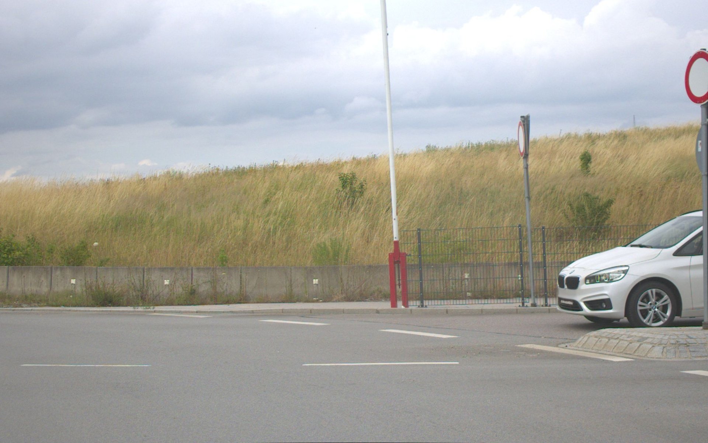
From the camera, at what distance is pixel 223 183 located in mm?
37578

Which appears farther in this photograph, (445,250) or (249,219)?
(249,219)

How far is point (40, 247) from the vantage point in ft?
92.6

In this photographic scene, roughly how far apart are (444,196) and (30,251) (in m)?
10.1

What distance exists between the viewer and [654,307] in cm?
1580

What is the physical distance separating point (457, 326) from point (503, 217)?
14129 millimetres

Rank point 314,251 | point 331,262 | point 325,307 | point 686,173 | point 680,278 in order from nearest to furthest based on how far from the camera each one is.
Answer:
point 680,278 < point 325,307 < point 331,262 < point 314,251 < point 686,173

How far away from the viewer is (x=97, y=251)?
27.7 metres

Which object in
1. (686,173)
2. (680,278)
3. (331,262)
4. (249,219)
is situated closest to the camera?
(680,278)

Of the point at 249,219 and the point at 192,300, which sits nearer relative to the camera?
the point at 192,300

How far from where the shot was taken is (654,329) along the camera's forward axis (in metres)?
15.7

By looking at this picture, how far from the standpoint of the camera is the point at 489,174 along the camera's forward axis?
122 feet

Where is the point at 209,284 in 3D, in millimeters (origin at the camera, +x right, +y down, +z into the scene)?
(-2864, 1340, 25385)

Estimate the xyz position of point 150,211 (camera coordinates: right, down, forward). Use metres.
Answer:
(-5.16, -0.14, 32.40)

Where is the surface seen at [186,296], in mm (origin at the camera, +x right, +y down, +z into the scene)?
(-3273, 1562, 25031)

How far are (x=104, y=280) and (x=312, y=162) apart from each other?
15.0 m

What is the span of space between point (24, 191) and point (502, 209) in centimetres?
1288

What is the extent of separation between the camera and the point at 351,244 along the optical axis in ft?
87.4

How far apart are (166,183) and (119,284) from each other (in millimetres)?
13212

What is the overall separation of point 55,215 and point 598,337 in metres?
20.5

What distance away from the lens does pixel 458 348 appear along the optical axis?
14.9 metres

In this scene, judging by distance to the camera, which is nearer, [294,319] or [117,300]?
[294,319]

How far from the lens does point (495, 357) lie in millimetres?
13778
